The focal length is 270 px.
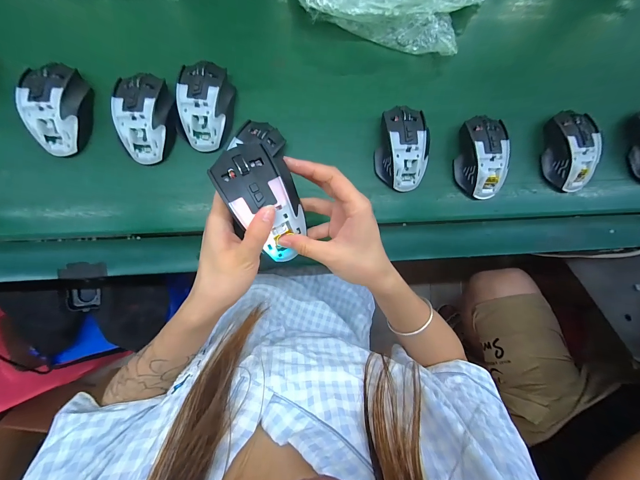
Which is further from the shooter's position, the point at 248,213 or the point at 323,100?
the point at 323,100

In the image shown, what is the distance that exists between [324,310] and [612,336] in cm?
55.7

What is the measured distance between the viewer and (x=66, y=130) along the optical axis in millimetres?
357

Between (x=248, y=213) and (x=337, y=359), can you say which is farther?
(x=337, y=359)

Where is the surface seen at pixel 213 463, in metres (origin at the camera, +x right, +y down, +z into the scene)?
(-0.076, 0.160, 0.197)

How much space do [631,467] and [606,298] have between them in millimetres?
265

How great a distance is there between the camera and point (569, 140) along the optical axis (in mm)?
388

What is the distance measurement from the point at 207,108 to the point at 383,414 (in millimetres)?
394

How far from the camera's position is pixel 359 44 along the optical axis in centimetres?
43.1

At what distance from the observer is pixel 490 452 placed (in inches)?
8.18

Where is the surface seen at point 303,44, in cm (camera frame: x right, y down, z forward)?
(-2.5, -30.5, 42.8)

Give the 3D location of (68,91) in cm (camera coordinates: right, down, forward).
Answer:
(-32.3, -19.1, 35.2)

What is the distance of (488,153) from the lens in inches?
14.94

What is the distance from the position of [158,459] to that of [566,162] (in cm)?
57.7

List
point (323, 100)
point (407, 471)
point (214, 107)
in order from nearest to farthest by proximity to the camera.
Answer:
point (407, 471) < point (214, 107) < point (323, 100)

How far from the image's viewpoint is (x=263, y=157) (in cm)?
25.6

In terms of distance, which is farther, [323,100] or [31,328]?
[31,328]

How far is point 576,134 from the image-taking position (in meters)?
0.390

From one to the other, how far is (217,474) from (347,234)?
20.2 cm

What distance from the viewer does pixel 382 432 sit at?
8.29 inches

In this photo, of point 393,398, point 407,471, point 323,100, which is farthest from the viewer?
point 323,100

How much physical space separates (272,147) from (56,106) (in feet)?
0.897

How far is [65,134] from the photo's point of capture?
359 mm
